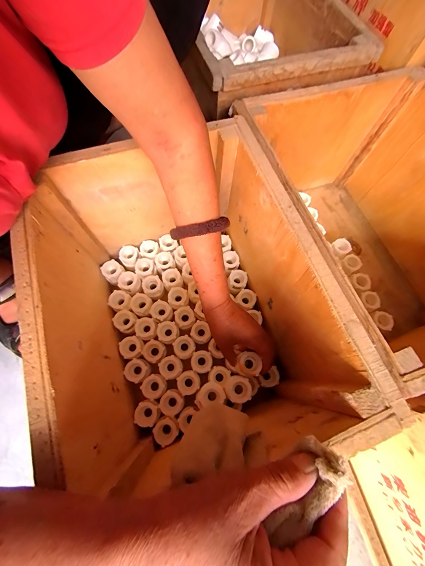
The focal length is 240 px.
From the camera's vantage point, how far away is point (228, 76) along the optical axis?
36.7 centimetres

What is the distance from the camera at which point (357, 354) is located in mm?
230

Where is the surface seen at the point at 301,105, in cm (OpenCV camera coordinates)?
(14.1, -28.2, 38.2)

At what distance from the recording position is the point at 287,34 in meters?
0.59

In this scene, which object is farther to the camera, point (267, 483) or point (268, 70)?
point (268, 70)

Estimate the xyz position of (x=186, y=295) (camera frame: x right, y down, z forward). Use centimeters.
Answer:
(-5.1, 2.5, 46.1)

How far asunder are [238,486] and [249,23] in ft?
3.13

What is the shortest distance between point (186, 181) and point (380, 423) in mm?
298

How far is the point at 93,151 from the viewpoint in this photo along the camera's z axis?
0.30m

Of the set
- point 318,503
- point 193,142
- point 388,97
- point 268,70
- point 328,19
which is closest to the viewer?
point 318,503

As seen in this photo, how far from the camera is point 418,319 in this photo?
517 mm

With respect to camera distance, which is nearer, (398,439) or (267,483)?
(267,483)

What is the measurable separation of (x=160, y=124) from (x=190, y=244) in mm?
133

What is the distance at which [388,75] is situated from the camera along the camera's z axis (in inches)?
16.50

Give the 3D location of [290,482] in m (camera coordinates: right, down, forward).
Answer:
(0.050, 0.129, 0.155)

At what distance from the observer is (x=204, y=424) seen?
0.24 m

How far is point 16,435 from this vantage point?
1.367 feet

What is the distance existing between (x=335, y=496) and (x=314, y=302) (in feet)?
0.55

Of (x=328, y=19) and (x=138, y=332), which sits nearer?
(x=138, y=332)

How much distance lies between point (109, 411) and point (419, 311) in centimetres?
62.2

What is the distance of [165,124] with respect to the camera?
22.9cm

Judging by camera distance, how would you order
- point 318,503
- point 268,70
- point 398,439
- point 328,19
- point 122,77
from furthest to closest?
1. point 328,19
2. point 268,70
3. point 398,439
4. point 122,77
5. point 318,503

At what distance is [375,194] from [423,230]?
0.13 meters
